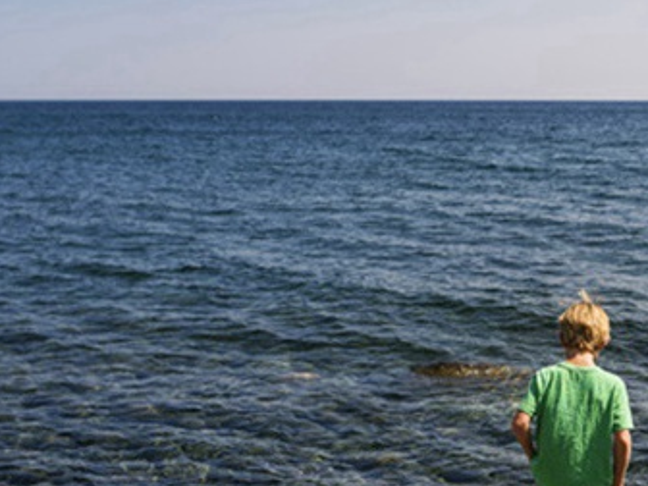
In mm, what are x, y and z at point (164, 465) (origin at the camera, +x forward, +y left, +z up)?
(11637, 1759, -2534)

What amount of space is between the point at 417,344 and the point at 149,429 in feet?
17.2

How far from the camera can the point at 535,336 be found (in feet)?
55.7

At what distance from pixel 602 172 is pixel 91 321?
36213 millimetres

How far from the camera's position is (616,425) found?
6.25 meters

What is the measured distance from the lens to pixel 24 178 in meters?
52.6

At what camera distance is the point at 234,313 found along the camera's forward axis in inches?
758

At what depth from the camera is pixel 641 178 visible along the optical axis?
149 feet

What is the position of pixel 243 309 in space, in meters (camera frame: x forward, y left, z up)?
(19.63, 1.49, -1.29)

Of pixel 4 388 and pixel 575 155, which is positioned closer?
pixel 4 388

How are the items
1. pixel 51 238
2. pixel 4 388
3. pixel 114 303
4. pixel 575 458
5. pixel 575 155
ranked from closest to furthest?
pixel 575 458 → pixel 4 388 → pixel 114 303 → pixel 51 238 → pixel 575 155

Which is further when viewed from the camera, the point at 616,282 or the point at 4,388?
the point at 616,282

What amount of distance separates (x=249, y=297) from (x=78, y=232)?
12401 millimetres

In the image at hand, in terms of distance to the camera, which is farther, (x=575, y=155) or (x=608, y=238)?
(x=575, y=155)

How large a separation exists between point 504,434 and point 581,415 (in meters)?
5.85

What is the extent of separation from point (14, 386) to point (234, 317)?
4.83m

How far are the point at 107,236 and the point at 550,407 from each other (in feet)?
83.7

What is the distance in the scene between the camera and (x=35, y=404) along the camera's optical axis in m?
14.1

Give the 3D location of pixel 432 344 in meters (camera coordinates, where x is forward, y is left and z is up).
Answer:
(16.46, -1.85, -1.71)

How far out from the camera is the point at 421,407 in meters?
13.2

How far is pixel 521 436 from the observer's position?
6333 mm

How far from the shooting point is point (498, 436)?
39.3ft

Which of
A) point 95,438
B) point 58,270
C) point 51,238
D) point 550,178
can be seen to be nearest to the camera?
point 95,438
